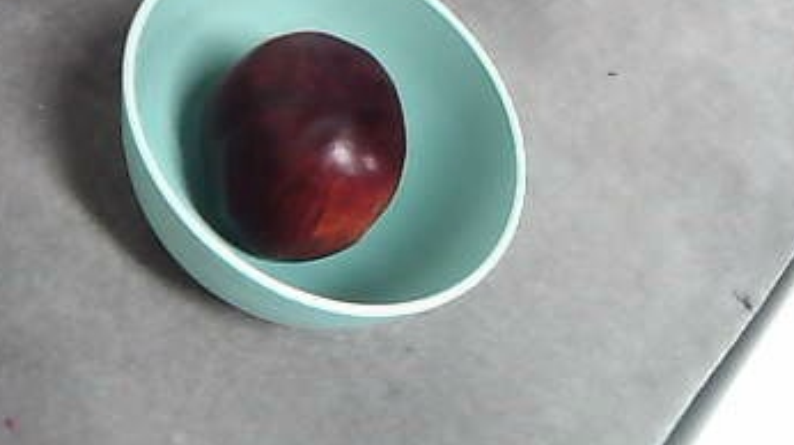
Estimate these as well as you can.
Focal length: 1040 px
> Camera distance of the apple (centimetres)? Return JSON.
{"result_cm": 28.0}
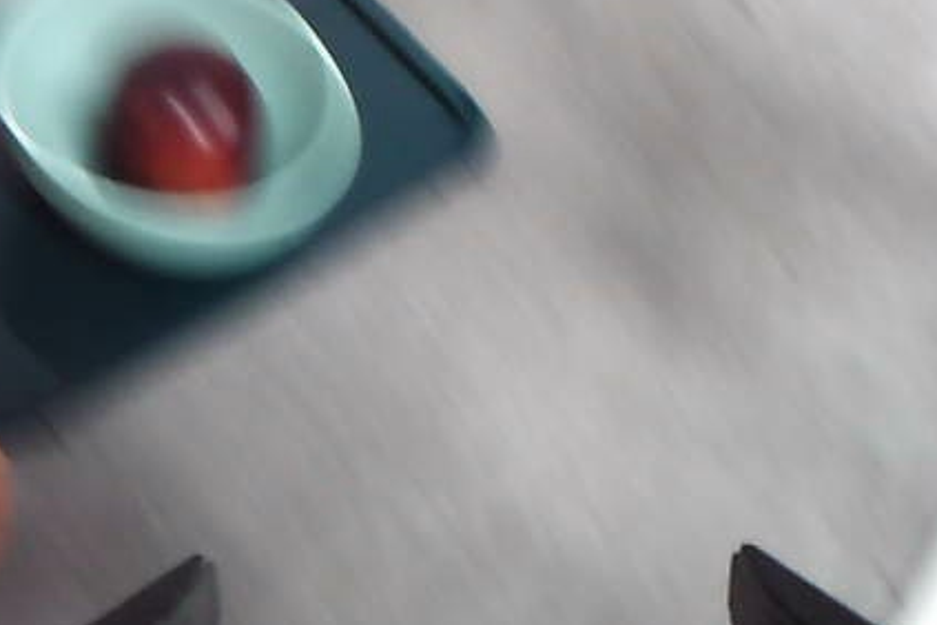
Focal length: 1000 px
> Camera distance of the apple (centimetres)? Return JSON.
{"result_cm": 35.3}
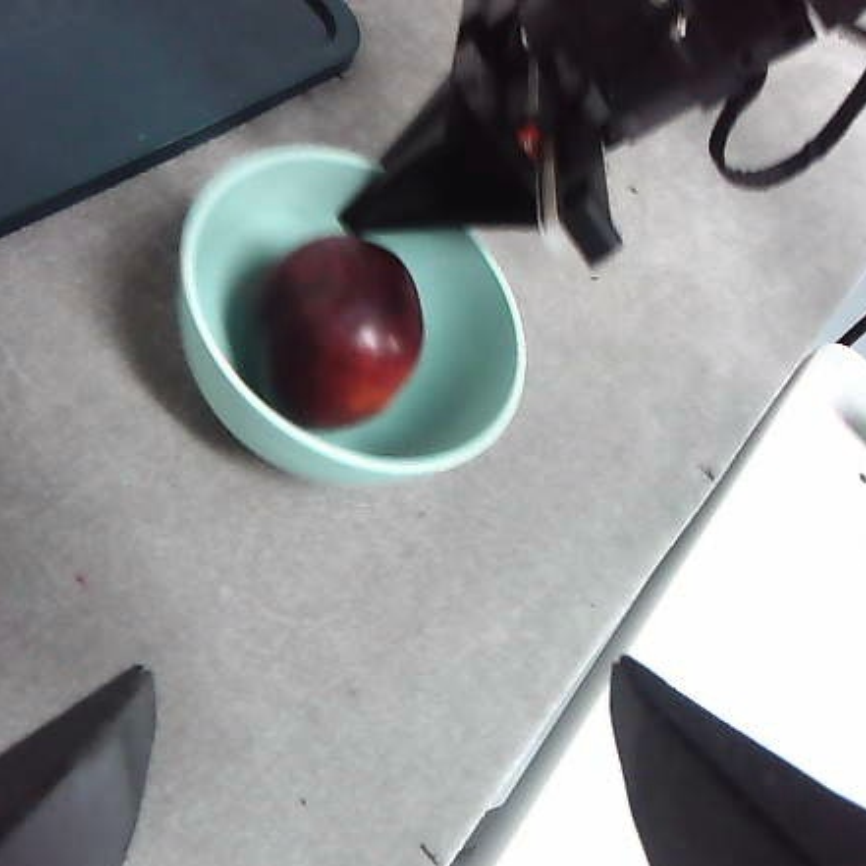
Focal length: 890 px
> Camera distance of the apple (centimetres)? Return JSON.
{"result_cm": 28.0}
